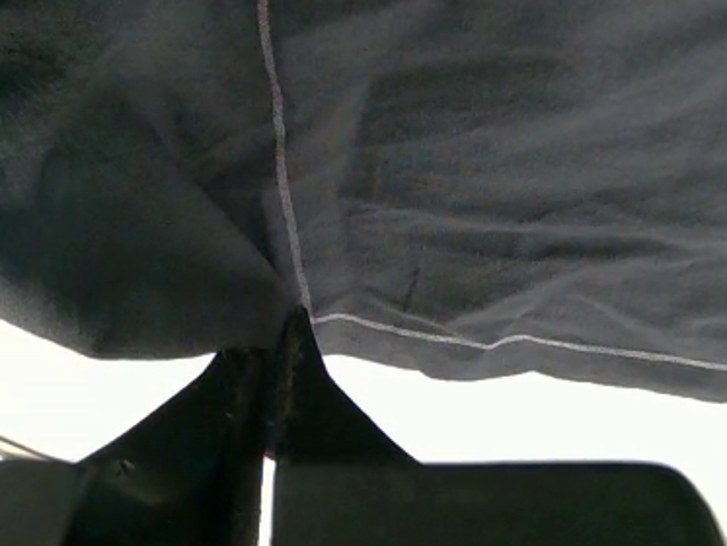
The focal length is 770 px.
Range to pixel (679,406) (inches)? I'd estimate 7.8 inches.
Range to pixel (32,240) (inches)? I'd estimate 4.7 inches.
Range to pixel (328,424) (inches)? I'd estimate 3.5 inches.
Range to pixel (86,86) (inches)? I'd estimate 4.4 inches.
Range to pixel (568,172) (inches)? I'd estimate 4.9 inches.
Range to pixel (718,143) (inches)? I'd estimate 4.6 inches.
